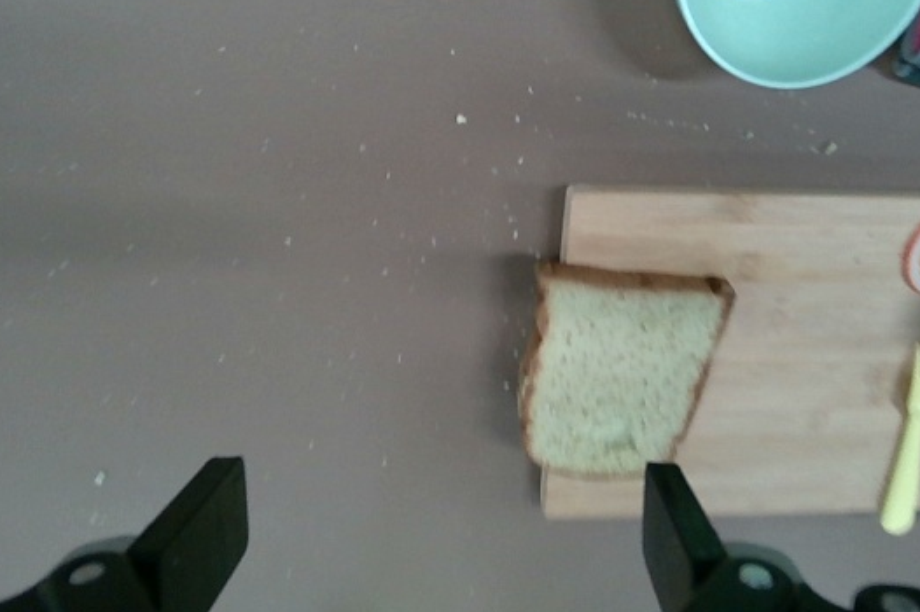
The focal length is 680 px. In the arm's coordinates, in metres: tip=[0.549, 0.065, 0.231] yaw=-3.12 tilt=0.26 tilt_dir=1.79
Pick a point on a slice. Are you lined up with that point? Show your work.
Slice: at (620, 366)
Spot straight below the gripper: (449, 188)
Error right in the picture ≈ 0.096 m
Error up in the picture ≈ -0.104 m
Picture right, in the arm's axes = (cos(yaw), sin(yaw)) = (cos(-3.12), sin(-3.12)) = (-1.000, -0.022)
Picture up, in the arm's axes = (-sin(yaw), cos(yaw)) = (0.022, -1.000)
Move = error right · picture right + error up · picture up = 0.096 · (-1.000, -0.022) + (-0.104) · (0.022, -1.000) = (-0.098, 0.102) m
Target = tip + move = (0.549, 0.065) + (-0.098, 0.102) = (0.451, 0.167) m
Length of the move = √((-0.098)² + 0.102²) = 0.141 m
Lined up (within 0.02 m)? 0.141 ≥ 0.02, so no
